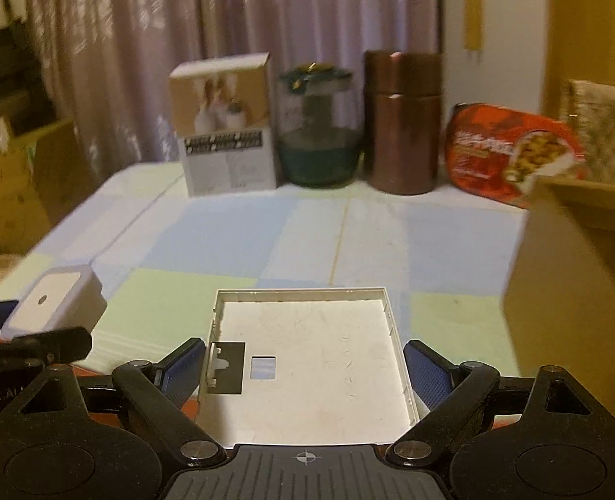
By my estimate, the tray at (311, 359) is 5.6 inches from the camera.
The direct distance between the cloth at (258, 223) and the spot at (436, 29) works out to 42.8 inches.
Along the camera's viewing axis, the night light at (56, 303) is 6.2 inches out.
Of the cloth at (258, 223) and the spot at (85, 56), the one nearer the lens is the cloth at (258, 223).
